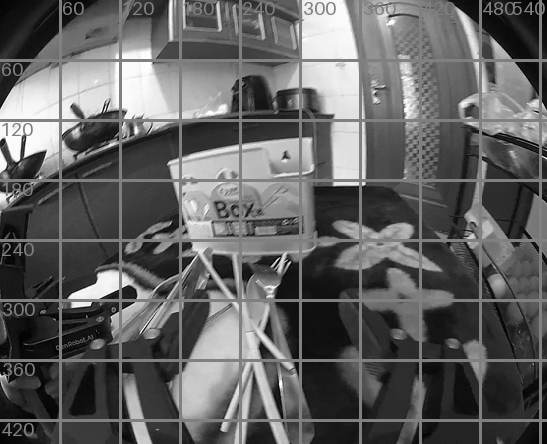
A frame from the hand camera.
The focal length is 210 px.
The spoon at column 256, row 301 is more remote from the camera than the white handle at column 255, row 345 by 5 cm.
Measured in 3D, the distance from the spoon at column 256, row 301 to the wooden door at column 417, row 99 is 152 cm.
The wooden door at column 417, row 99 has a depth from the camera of 90 cm.
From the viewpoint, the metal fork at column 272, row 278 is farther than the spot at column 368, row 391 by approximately 10 cm.
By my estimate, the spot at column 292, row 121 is 111 cm from the camera.
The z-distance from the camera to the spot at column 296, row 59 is 126 cm.
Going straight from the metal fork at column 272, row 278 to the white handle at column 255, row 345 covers 8 cm.
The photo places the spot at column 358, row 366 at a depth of 12 cm.
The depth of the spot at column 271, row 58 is 120 cm.
